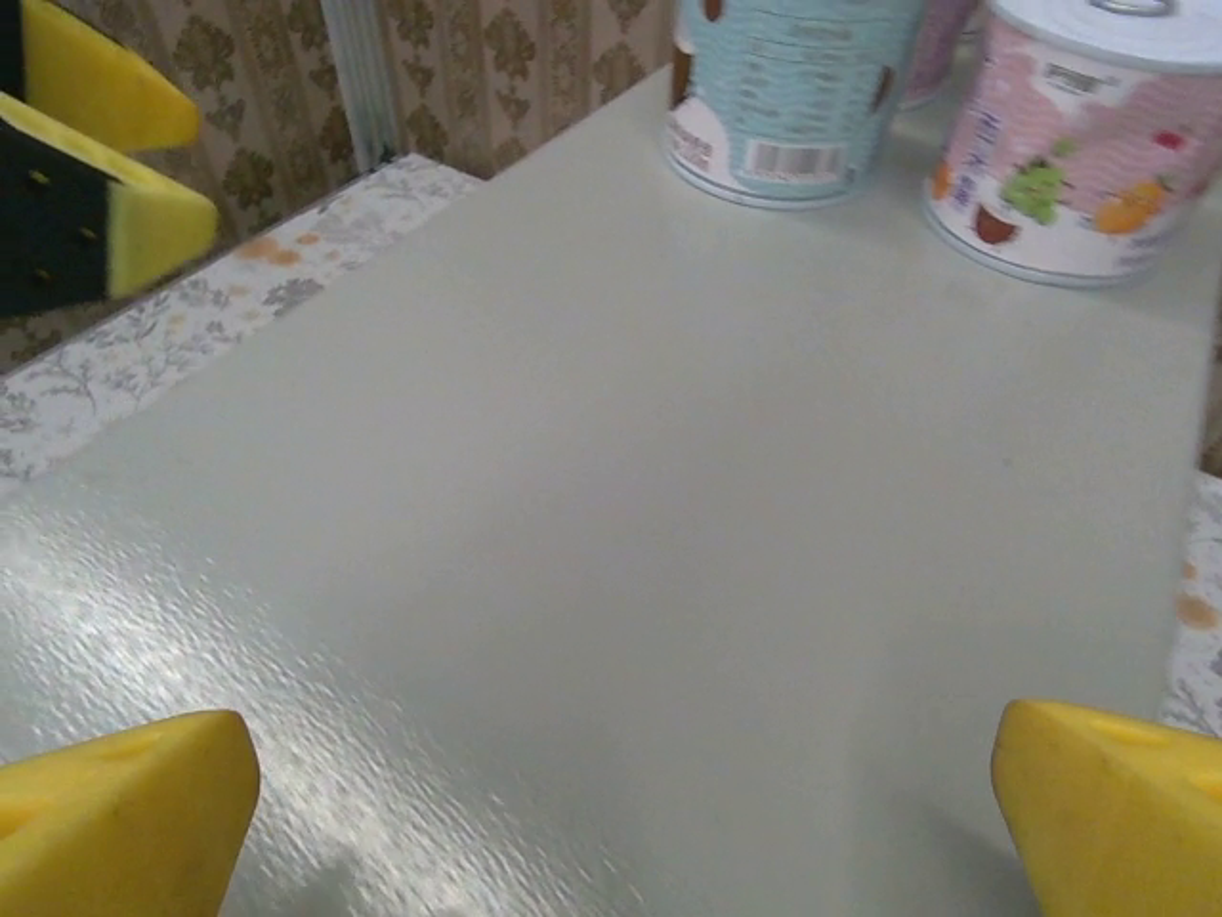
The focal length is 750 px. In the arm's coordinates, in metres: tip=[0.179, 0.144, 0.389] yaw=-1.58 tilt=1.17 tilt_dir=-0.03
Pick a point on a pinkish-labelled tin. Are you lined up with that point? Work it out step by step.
Pinkish-labelled tin: at (948, 33)
Spot straight below the gripper: (619, 814)
Offset right in the image ≈ 0.125 m
Offset up in the image ≈ 0.260 m
Image right, in the arm's axes = (cos(yaw), sin(yaw)) = (cos(-1.58), sin(-1.58)) = (-0.009, -1.000)
Image up, in the arm's axes = (-sin(yaw), cos(yaw)) = (1.000, -0.009)
Move = offset right · image right + offset up · image up = 0.125 · (-0.009, -1.000) + 0.260 · (1.000, -0.009) = (0.259, -0.127) m
Target = tip + move = (0.179, 0.144) + (0.259, -0.127) = (0.438, 0.017) m
Length of the move = √(0.259² + (-0.127)²) = 0.288 m
Lined up (within 0.02 m)? 0.288 ≥ 0.02, so no
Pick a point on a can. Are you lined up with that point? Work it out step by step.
Can: at (787, 86)
Spot straight below the gripper: (619, 814)
Offset right in the image ≈ 0.049 m
Offset up in the image ≈ 0.179 m
Image right, in the arm's axes = (cos(yaw), sin(yaw)) = (cos(-1.58), sin(-1.58)) = (-0.009, -1.000)
Image up, in the arm's axes = (-sin(yaw), cos(yaw)) = (1.000, -0.009)
Move = offset right · image right + offset up · image up = 0.049 · (-0.009, -1.000) + 0.179 · (1.000, -0.009) = (0.179, -0.051) m
Target = tip + move = (0.179, 0.144) + (0.179, -0.051) = (0.358, 0.093) m
Length of the move = √(0.179² + (-0.051)²) = 0.186 m
Lined up (within 0.02 m)? 0.186 ≥ 0.02, so no
